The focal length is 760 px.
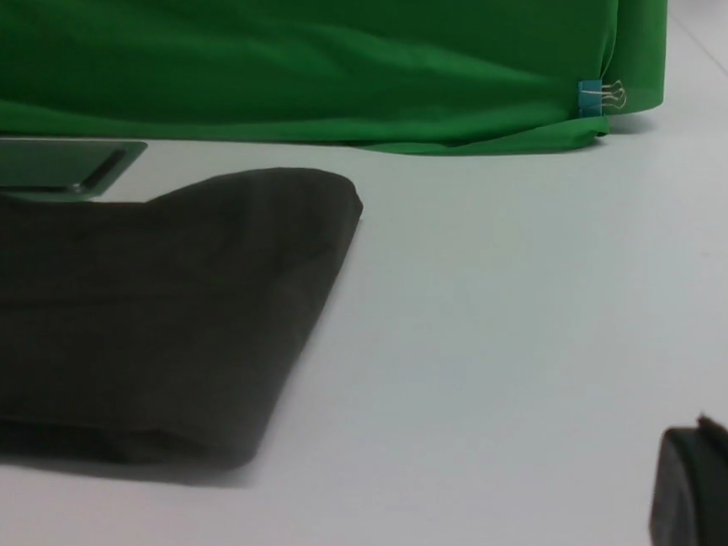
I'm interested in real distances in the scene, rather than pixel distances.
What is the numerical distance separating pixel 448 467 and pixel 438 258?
0.186 m

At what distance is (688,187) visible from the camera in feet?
1.855

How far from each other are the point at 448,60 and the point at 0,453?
1.466ft

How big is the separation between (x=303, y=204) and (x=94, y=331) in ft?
0.499

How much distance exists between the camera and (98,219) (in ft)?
1.828

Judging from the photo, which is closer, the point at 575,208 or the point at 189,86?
the point at 575,208

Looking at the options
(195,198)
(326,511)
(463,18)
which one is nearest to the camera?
(326,511)

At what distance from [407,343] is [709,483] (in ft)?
1.099

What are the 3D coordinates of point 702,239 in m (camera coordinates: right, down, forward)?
(0.229, -0.023, 0.499)

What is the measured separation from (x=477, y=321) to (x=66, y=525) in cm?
22.8

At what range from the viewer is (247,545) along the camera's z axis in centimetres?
31.6

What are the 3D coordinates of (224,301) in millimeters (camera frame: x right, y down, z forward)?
(-76, 16, 429)

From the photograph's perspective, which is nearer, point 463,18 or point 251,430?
point 251,430

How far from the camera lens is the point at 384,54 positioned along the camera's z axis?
651mm

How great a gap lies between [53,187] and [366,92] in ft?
0.854

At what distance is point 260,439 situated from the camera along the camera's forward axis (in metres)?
0.356

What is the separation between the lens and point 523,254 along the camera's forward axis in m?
0.497

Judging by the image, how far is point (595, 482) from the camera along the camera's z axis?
327 millimetres

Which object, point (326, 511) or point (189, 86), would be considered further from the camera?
point (189, 86)

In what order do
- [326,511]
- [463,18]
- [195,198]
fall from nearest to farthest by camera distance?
[326,511], [195,198], [463,18]

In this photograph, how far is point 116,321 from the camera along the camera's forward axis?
1.398 ft

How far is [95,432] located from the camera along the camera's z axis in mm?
378

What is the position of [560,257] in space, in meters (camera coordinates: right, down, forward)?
(0.128, -0.010, 0.489)
